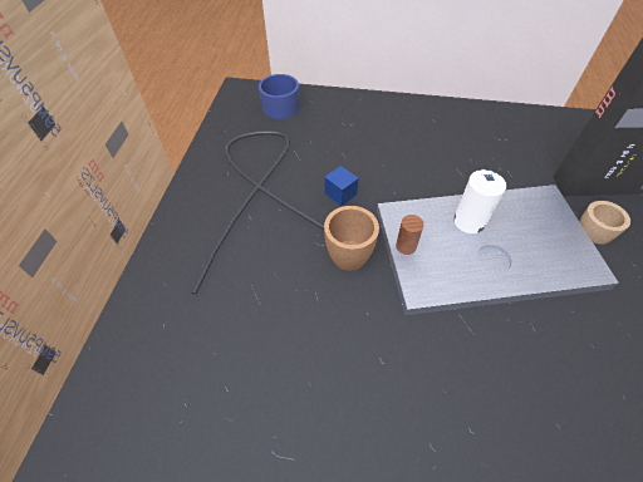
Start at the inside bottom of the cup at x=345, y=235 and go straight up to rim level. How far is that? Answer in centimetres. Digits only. 4.2
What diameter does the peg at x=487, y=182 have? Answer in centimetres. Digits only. 3.2
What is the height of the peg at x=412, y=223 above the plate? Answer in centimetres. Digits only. 3.6
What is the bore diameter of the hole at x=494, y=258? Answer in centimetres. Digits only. 3.2
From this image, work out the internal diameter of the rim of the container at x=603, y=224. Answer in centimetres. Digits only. 2.9
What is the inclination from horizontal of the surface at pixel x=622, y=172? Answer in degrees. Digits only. 90
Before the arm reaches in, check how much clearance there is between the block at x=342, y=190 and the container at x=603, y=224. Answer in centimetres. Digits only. 23.1
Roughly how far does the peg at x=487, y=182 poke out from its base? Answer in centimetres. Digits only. 5.6
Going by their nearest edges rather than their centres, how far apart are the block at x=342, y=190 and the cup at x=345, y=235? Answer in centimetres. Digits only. 4.3
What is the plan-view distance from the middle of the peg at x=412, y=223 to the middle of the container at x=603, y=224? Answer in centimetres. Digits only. 20.3
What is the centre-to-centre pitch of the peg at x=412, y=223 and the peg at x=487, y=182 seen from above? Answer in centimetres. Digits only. 7.5
